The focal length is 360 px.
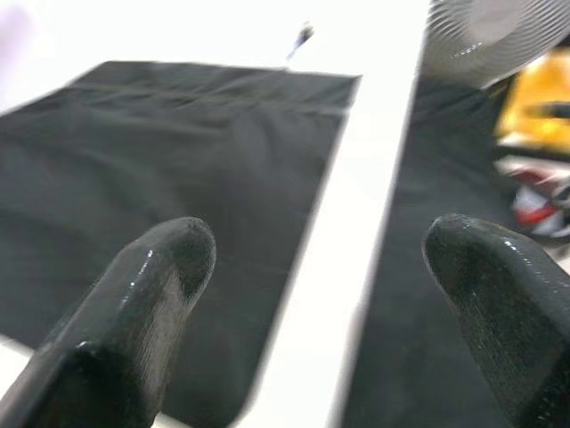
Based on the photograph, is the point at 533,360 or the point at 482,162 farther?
the point at 482,162

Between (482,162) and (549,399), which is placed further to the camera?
(482,162)

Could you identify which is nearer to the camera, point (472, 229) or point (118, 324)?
point (118, 324)

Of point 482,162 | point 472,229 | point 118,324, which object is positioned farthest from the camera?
point 482,162

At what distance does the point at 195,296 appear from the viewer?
94 millimetres

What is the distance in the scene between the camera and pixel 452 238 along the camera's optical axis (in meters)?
0.091

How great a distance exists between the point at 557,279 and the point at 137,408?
78mm

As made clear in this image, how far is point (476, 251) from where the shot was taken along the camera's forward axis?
80 millimetres

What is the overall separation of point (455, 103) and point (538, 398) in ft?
1.480

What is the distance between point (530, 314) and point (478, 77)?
0.569 m

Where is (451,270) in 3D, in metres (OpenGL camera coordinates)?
(0.041, -0.015, -0.091)

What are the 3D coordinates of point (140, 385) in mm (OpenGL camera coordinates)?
(-26, -30, -62)

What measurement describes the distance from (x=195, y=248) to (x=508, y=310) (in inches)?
2.76

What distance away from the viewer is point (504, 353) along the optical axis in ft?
0.230

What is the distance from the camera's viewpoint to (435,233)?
99mm

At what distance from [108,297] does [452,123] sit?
431 millimetres

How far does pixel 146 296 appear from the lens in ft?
0.207

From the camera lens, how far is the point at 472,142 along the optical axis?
1.269 ft

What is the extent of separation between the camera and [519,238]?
0.244 ft

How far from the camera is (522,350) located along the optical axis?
6.5cm

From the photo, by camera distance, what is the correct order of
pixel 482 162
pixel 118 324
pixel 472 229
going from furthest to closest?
pixel 482 162 → pixel 472 229 → pixel 118 324

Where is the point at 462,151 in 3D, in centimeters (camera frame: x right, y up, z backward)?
(18.1, 6.3, -37.3)

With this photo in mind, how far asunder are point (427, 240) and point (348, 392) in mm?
125
